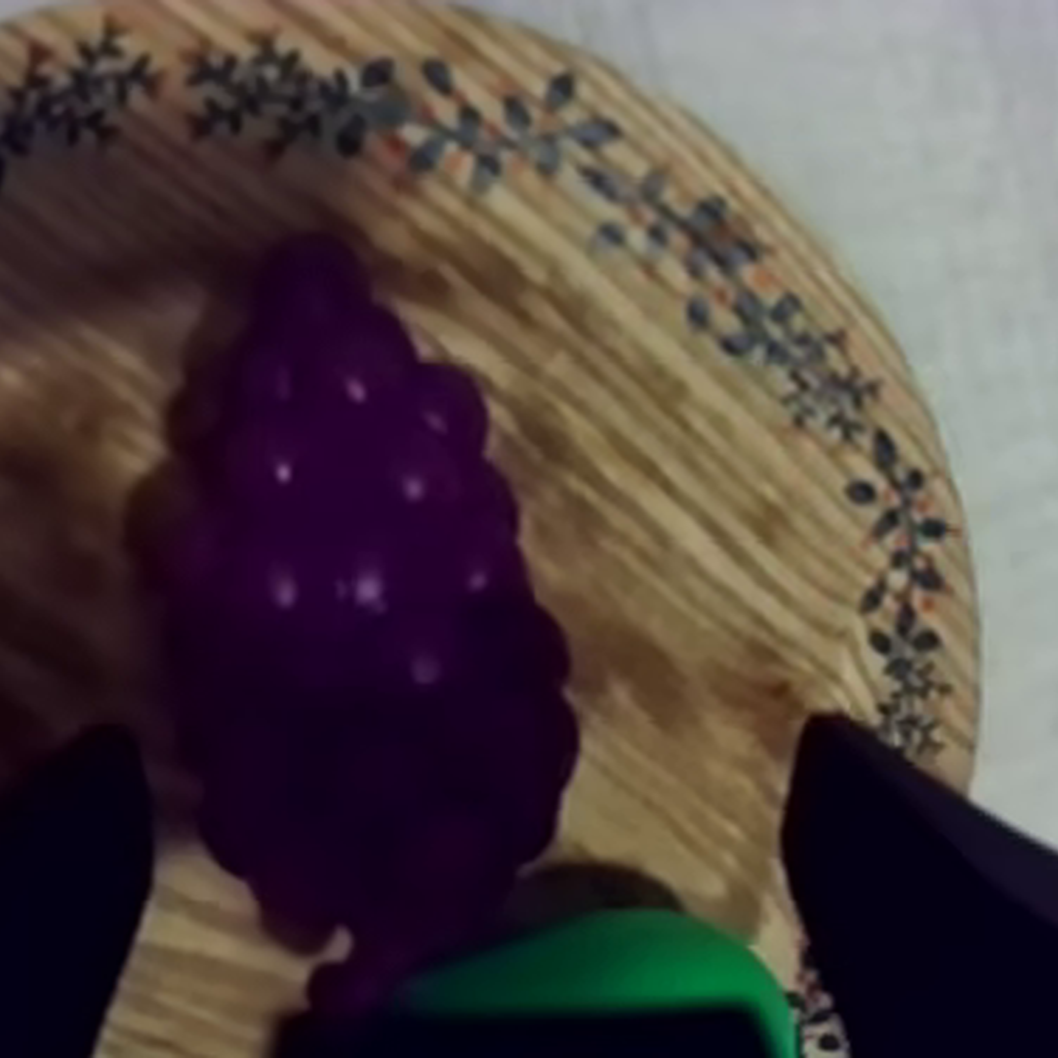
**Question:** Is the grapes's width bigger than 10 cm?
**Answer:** no

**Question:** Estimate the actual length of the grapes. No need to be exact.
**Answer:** 10 cm

